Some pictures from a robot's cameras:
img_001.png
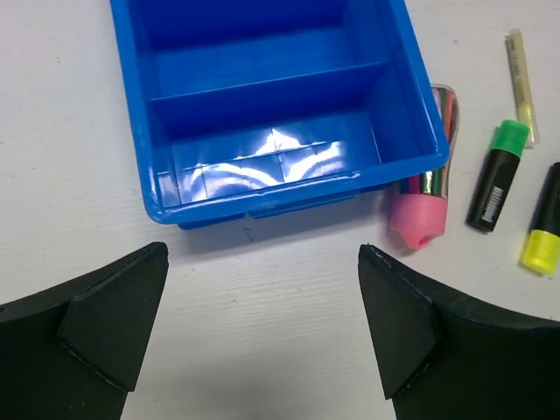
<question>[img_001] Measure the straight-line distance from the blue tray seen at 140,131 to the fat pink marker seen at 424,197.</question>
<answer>roughly 212 mm</answer>
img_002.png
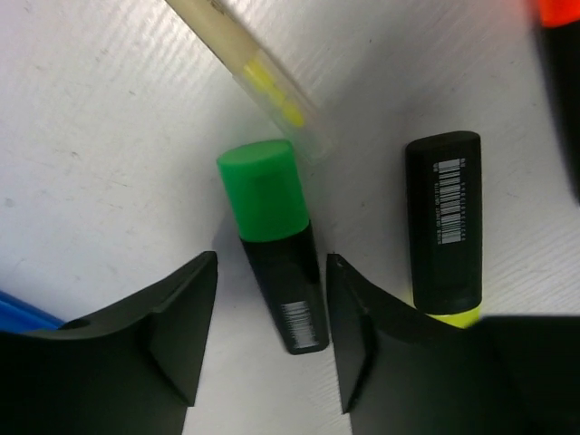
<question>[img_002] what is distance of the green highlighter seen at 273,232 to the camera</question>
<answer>roughly 128 mm</answer>
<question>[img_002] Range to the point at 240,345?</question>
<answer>roughly 188 mm</answer>
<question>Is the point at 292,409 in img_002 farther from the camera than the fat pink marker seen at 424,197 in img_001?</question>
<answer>no</answer>
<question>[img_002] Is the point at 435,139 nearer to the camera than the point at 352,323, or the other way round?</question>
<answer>the point at 352,323</answer>
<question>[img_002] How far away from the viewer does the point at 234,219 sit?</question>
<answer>roughly 145 mm</answer>
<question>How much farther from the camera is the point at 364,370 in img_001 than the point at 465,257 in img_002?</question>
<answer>150 mm</answer>
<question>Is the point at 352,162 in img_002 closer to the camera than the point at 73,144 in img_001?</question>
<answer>yes</answer>
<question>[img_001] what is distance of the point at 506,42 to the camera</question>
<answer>roughly 340 mm</answer>
